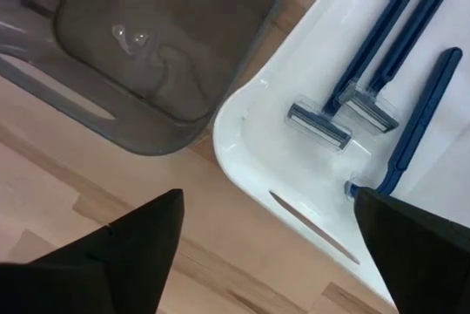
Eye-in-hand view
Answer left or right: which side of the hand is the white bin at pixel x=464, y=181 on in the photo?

right

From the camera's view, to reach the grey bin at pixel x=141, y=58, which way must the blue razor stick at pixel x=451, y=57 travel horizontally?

left

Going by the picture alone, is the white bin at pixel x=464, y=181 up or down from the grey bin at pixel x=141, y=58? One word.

down

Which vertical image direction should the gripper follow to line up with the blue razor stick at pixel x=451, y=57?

up

